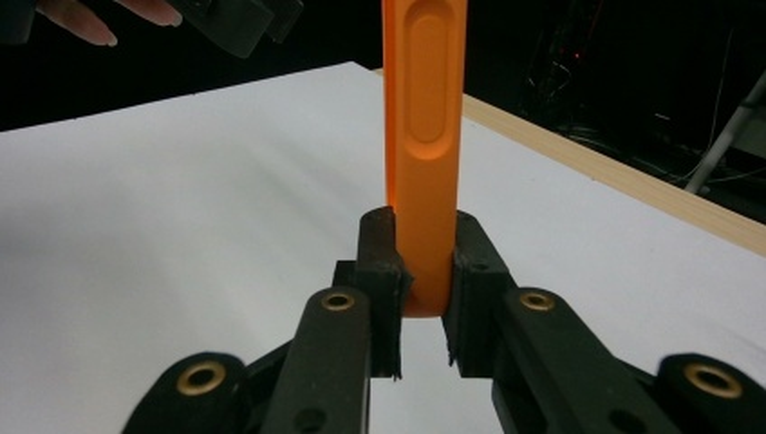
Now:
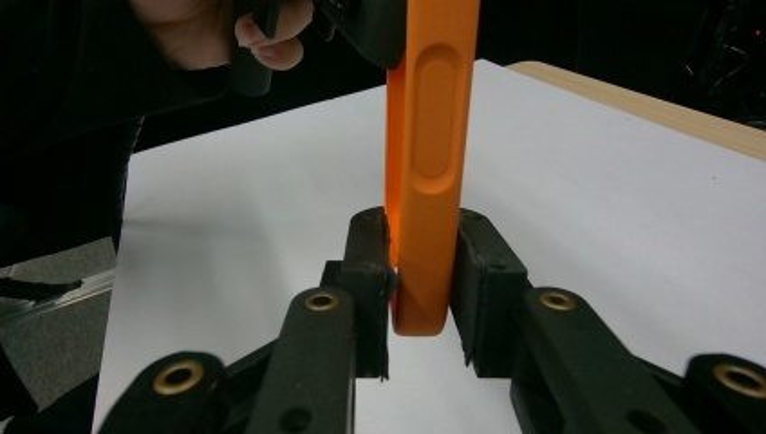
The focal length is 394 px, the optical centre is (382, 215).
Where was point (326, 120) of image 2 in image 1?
[185, 117]
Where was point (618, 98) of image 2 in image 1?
[468, 106]
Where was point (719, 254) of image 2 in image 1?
[533, 244]
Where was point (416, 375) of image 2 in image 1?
hidden
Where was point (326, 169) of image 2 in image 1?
[183, 171]
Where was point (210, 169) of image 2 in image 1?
[36, 170]
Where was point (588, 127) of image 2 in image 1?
hidden
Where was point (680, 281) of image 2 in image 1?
hidden
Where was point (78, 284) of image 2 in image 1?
out of view
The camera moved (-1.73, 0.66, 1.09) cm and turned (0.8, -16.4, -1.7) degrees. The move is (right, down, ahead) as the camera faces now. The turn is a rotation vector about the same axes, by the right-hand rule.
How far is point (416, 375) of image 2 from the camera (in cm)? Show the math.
Match in image 1: hidden, so can't triangulate
Depth by eye: about 20.5 cm
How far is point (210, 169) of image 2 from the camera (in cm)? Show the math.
Match in image 1: (36, 170)
Lens distortion: small
Corrected for the turn = (36, 170) rotated by (-0.8, 16.4, 1.7) degrees = (201, 176)
Parallax in x = 201 - 210 = -9 px, too small to triangulate
Depth by eye: about 41.4 cm
